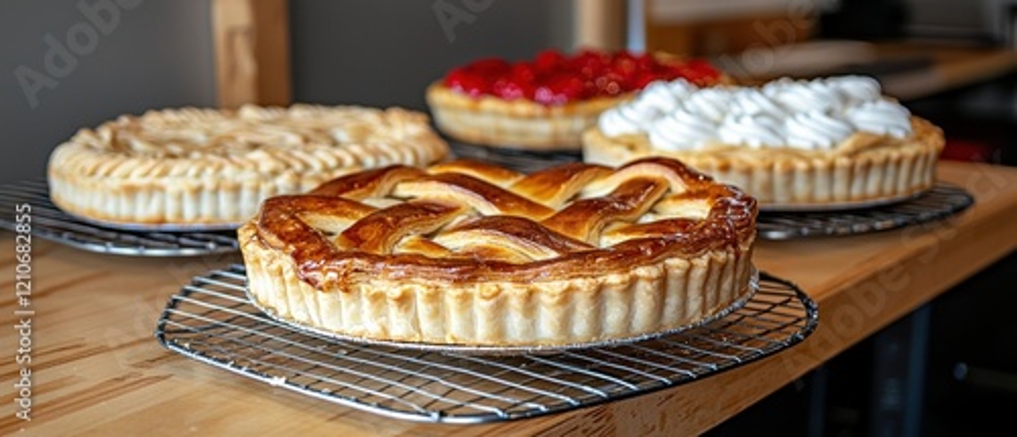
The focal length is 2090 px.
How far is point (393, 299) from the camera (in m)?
0.965
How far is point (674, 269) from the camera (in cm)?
98.8
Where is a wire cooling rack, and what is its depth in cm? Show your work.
Position in the image: (466, 375)
Edges: (155, 332), (802, 338)
Span in the image = sqrt((802 - 155)^2 + (338 - 332)^2) = 647 px
Physical span ≈ 31.2 cm
Distance = focal length * physical span / span in the image = 2090 * 31.2 / 647 = 100.8 cm
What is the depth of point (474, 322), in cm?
96.6
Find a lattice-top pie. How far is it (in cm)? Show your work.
Position in the image: (503, 253)
Edges: (247, 261), (751, 244)
Span in the image = sqrt((751 - 247)^2 + (261 - 244)^2) = 504 px
Physical span ≈ 24.4 cm
Distance = focal length * physical span / span in the image = 2090 * 24.4 / 504 = 101.2 cm
